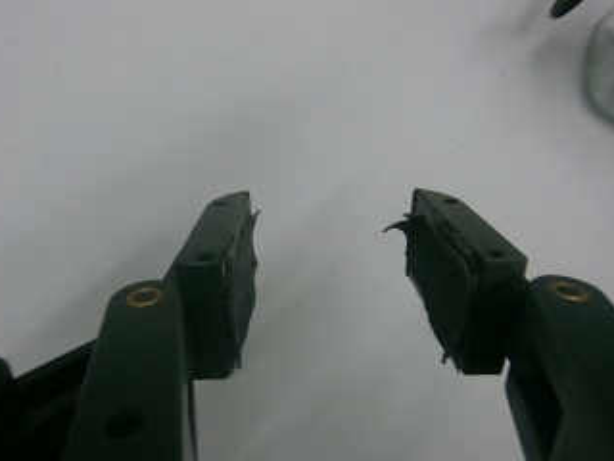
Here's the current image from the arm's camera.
[INFO] the surface at (565, 166) depth from viewpoint: 205mm
[INFO] closer to camera (the surface at (350, 398) vs the surface at (361, 45)): the surface at (350, 398)
[INFO] estimated depth of the surface at (217, 438): 131mm
[INFO] the surface at (446, 442) / the surface at (532, 52) distance: 205mm
